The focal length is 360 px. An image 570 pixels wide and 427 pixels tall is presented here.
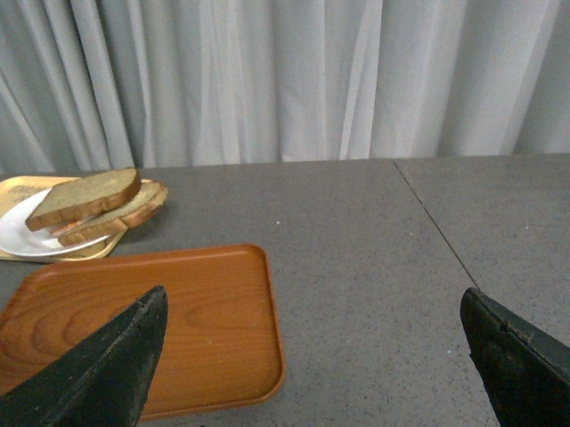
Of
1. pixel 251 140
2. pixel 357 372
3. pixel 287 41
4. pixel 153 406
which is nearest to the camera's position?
pixel 153 406

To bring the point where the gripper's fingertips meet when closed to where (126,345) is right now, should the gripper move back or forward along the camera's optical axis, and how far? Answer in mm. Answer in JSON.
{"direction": "back", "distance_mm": 24}

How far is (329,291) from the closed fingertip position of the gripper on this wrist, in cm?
33.5

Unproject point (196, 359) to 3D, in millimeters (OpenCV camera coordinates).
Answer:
(-87, 140, 347)

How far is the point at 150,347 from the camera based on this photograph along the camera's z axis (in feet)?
0.29

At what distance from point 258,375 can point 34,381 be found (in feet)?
0.97

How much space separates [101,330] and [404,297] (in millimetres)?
391

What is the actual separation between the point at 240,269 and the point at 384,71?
0.44m

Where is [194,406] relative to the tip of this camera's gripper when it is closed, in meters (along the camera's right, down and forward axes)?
(-0.087, 0.144, 0.208)

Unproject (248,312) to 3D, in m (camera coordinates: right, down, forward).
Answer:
(-0.041, 0.106, 0.396)

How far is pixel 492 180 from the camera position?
0.66 m

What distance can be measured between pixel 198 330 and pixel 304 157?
43.8 centimetres

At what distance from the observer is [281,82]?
63.6cm

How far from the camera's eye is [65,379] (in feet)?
0.21

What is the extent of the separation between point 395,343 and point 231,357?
168 mm

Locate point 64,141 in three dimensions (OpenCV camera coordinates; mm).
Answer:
(-433, -149, 689)

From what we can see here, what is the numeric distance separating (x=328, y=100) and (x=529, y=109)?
431 millimetres

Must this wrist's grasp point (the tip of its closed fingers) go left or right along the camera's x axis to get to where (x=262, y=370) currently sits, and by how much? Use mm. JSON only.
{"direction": "left", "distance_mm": 30}

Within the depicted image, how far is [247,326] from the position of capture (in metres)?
0.38

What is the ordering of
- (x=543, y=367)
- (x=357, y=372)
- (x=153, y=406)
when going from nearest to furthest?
1. (x=543, y=367)
2. (x=153, y=406)
3. (x=357, y=372)

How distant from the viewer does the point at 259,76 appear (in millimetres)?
649

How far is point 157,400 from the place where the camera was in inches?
12.35

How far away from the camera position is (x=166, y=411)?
0.30m

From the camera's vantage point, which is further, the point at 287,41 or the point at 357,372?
the point at 287,41

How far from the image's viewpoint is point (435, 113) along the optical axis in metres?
0.71

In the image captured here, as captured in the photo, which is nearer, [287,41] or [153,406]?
[153,406]
